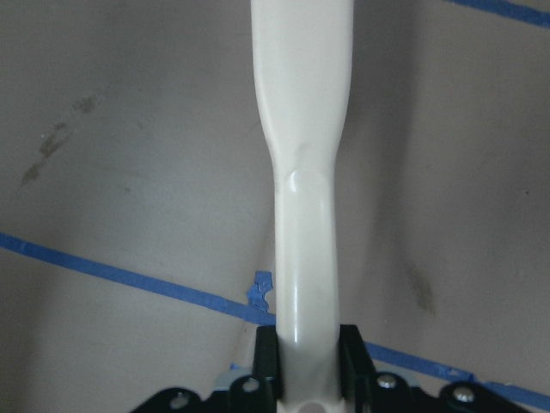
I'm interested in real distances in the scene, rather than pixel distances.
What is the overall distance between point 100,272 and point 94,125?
107mm

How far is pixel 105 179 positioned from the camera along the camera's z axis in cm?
29.0

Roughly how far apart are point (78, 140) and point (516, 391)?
0.356m

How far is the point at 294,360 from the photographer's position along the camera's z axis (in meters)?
0.146

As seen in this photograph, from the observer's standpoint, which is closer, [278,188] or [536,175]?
[278,188]

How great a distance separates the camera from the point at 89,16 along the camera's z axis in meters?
0.289

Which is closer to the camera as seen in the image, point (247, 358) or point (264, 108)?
point (264, 108)

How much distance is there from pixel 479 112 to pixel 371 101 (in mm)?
73

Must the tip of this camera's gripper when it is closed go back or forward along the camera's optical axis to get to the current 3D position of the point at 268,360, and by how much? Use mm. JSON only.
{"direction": "back", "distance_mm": 26}

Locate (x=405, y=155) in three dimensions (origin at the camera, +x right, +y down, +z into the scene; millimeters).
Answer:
(88, -35, 275)

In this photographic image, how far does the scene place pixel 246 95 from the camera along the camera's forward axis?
282 mm

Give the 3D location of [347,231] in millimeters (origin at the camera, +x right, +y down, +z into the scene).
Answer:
(49, 17, 278)

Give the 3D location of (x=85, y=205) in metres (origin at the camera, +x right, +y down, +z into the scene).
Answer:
(-0.140, -0.001, 0.292)

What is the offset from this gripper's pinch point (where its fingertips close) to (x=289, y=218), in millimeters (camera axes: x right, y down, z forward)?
(-7, -53, -5)

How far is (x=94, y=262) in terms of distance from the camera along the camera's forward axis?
292 millimetres

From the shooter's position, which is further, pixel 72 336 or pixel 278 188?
pixel 72 336

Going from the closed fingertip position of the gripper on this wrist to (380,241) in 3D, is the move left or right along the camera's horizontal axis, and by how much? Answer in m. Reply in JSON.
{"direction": "right", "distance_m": 0.060}

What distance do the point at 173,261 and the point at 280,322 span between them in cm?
15.5

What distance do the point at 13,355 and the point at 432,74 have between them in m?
0.366

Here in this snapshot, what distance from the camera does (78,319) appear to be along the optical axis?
294mm

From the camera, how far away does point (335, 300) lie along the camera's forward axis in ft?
0.501

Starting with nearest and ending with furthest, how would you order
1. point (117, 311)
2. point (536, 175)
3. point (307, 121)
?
point (307, 121) < point (536, 175) < point (117, 311)

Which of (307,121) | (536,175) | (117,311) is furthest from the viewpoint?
(117,311)

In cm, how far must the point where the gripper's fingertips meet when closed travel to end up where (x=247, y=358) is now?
13.8

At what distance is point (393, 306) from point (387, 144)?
113 millimetres

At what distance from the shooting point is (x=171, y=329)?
28.8cm

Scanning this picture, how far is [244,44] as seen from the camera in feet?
0.922
